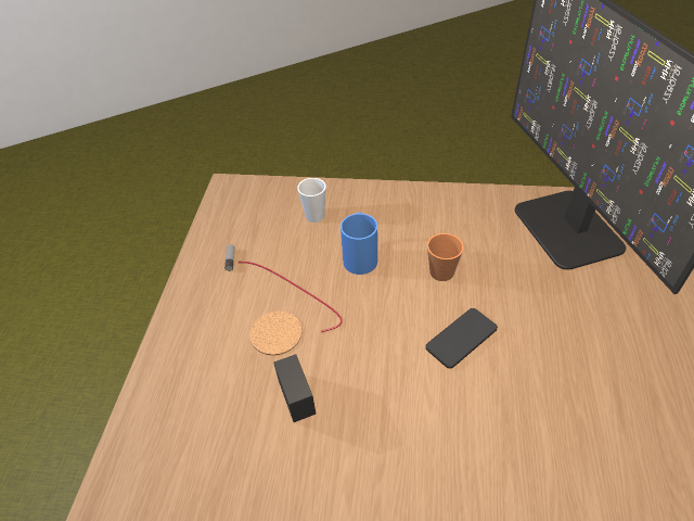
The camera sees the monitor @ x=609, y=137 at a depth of 106 cm.
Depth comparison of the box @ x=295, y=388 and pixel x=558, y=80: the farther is pixel x=558, y=80.
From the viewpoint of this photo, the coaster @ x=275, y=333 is 112 cm away.
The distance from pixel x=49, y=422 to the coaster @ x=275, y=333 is 141 cm.
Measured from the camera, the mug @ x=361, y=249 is 116 cm away.
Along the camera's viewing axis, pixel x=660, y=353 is 105 cm out.
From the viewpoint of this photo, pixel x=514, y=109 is 136 cm away.
